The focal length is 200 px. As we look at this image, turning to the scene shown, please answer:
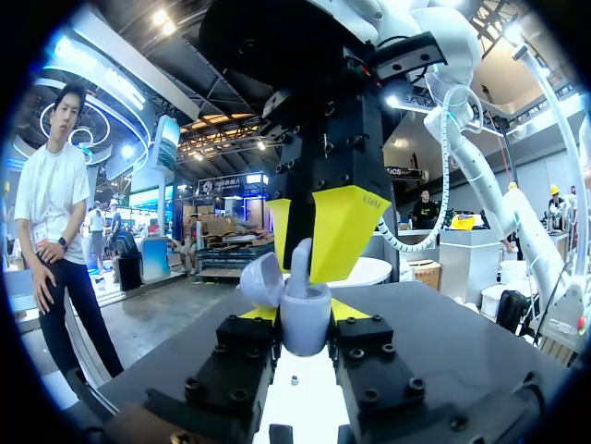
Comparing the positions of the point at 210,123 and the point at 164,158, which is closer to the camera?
the point at 164,158

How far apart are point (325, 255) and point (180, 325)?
6.409ft

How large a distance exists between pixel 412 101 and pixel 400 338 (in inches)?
157.95

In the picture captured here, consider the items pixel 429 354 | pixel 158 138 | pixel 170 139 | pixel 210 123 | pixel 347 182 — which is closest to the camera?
pixel 347 182

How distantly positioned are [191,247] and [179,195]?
318.8cm

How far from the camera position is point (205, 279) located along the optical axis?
2898 millimetres

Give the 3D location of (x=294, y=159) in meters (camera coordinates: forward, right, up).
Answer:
(0.103, -0.006, 0.037)

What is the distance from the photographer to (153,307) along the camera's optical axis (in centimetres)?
158.6

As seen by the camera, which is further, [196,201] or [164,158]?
[196,201]

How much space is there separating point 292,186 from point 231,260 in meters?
3.038

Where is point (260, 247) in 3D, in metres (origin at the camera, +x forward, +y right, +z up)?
(3.052, -0.695, -0.336)

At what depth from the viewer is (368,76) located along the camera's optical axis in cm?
6.9

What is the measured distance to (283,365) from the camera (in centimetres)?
23.7

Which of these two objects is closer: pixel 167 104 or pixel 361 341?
pixel 361 341

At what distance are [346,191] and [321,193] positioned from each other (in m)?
0.012

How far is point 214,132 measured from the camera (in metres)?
5.193

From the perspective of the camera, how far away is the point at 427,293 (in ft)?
1.608

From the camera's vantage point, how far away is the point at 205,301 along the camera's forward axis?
202.2 centimetres

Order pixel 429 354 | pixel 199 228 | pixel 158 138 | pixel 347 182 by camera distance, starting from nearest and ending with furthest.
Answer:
pixel 347 182 → pixel 429 354 → pixel 158 138 → pixel 199 228

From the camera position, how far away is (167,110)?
244.9 cm

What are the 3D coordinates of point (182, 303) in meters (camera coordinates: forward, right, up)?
(1.850, -1.450, -0.920)

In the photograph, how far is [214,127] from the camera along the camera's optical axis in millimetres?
5039

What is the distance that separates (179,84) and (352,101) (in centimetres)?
550.8
